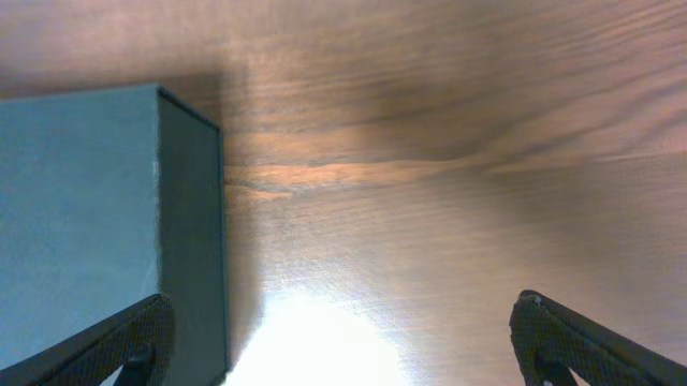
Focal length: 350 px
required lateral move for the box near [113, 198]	left
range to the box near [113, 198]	18 cm
